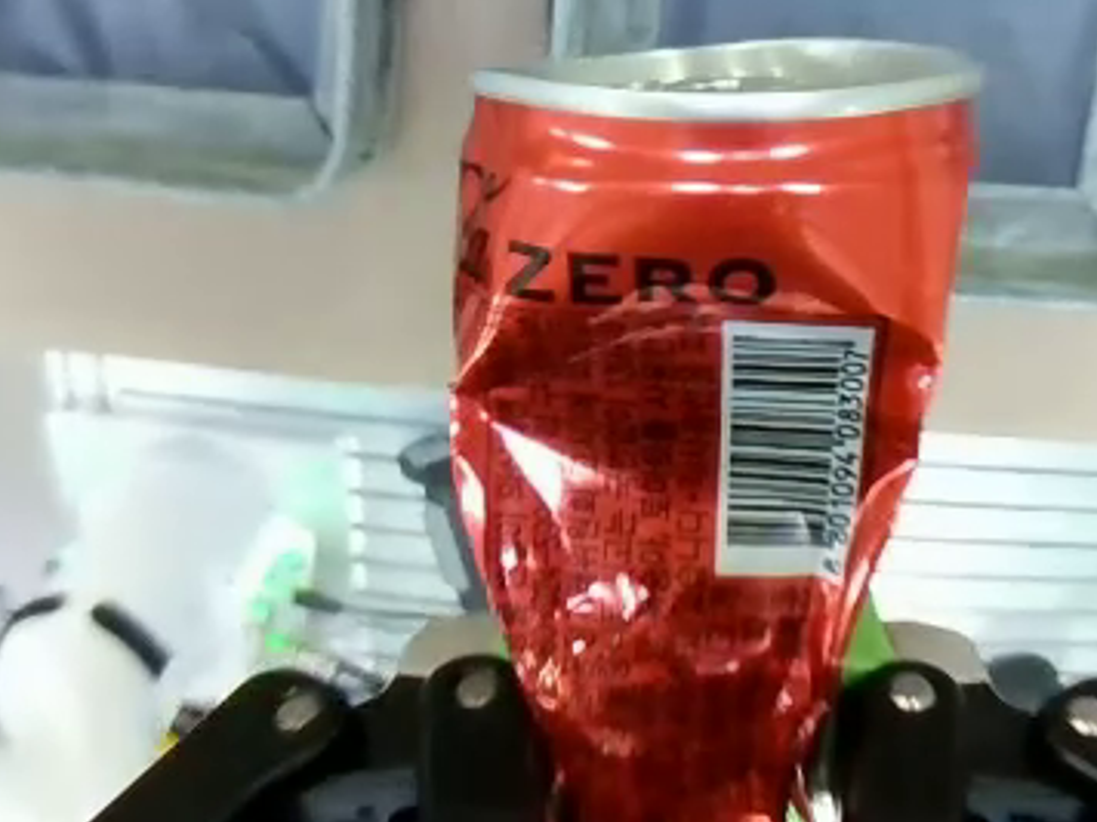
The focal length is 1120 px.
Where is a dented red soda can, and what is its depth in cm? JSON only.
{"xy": [707, 235], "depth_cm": 9.0}
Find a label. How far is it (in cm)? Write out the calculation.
Location: (796, 380)
Endpoints: (721, 448), (860, 453)
Size in pixels = √((860 − 721)² + (453 − 448)²) = 139 px
Actual size ≈ 1.2 cm
Depth = focal length × actual size ÷ size in pixels = 1120 × 1.2 ÷ 139 = 9.7 cm
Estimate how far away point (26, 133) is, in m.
0.521
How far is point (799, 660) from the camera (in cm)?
10.1
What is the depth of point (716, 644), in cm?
10.0
